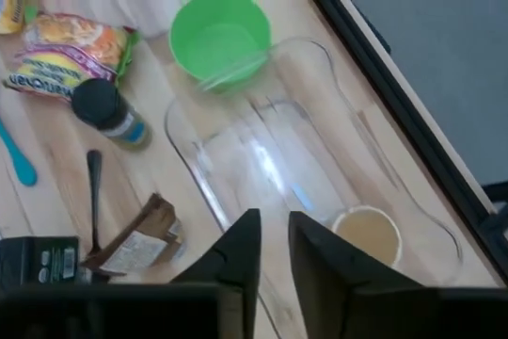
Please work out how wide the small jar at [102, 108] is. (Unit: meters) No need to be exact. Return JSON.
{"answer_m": 0.04}

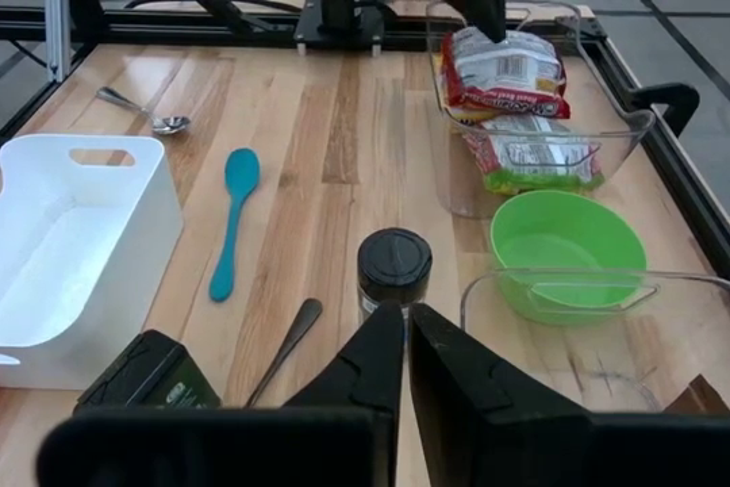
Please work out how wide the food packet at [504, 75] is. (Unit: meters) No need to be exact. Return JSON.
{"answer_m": 0.13}

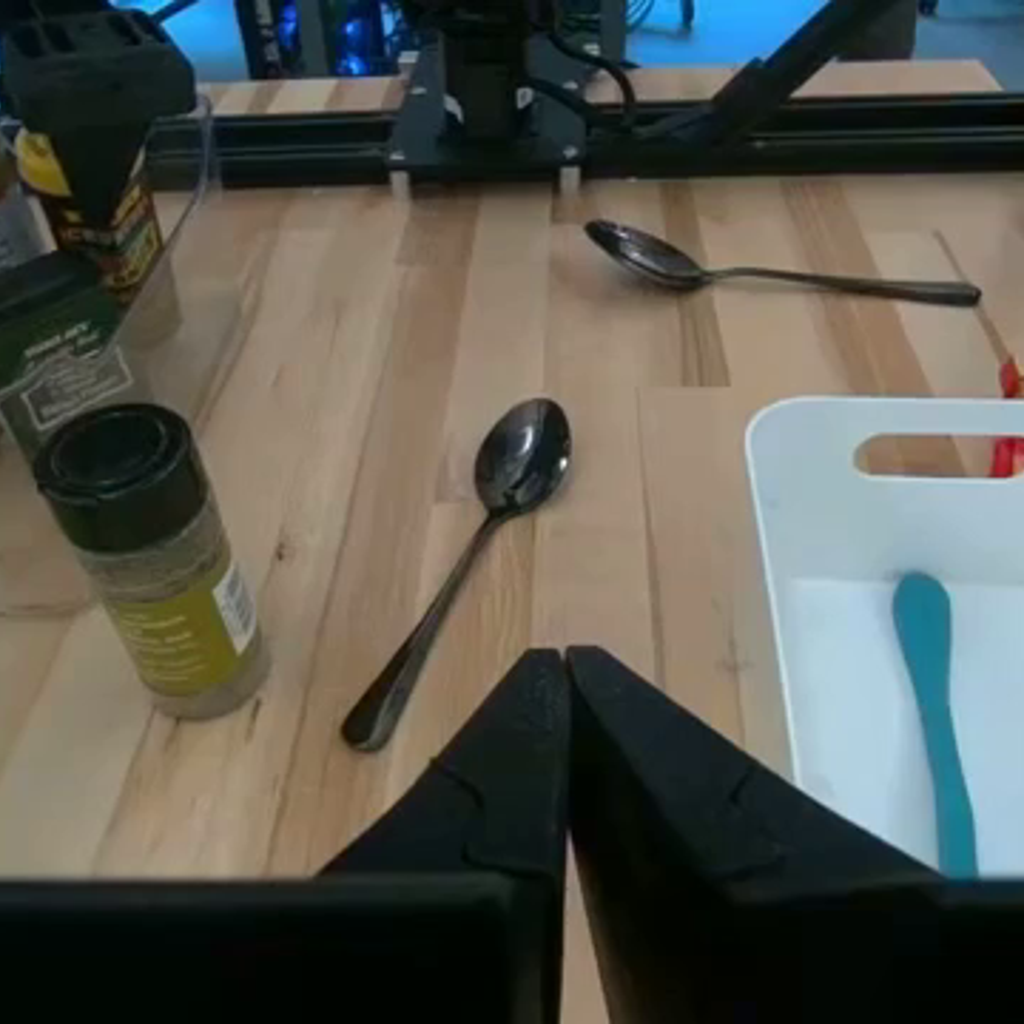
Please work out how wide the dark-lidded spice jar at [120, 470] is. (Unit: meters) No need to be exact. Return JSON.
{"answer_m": 0.04}

